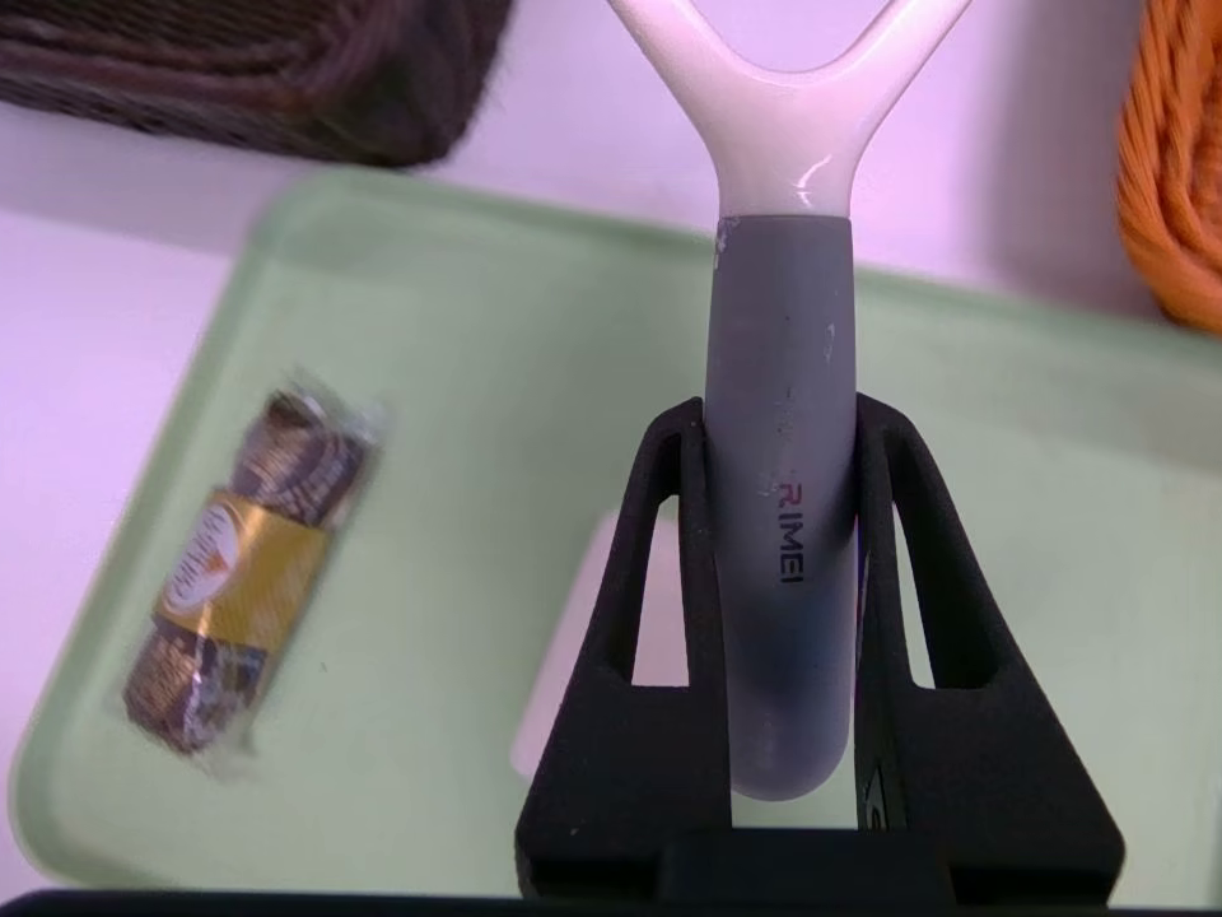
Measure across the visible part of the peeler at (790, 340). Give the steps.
Real size ≈ 10.0 cm
Opposite edges: (790, 73), (790, 799)
Apparent size = 799 − 73 = 726 px
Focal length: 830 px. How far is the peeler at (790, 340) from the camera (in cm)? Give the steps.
Distance = focal length × real size ÷ apparent size = 830 × 10.0 ÷ 726 = 11.4 cm
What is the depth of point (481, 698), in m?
0.273
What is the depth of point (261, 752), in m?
0.278
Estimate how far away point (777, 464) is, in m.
0.108
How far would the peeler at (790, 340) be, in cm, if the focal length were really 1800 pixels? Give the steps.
Distance = focal length × real size ÷ apparent size = 1800 × 10.0 ÷ 726 = 24.8 cm
